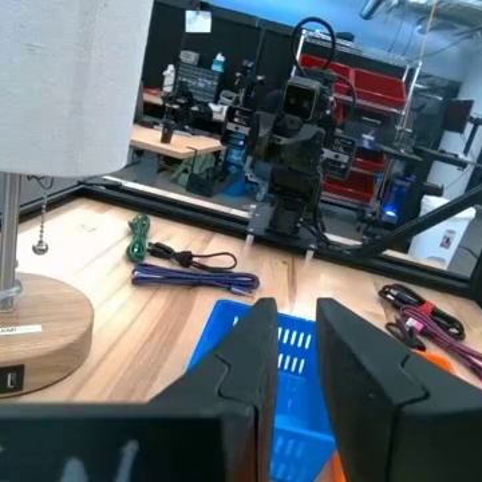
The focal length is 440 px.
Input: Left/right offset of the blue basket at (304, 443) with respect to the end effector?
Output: 1.8 centimeters right
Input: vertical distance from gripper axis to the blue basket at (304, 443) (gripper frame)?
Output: 15.3 centimeters down
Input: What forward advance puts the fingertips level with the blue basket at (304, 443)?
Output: 11.5 centimeters
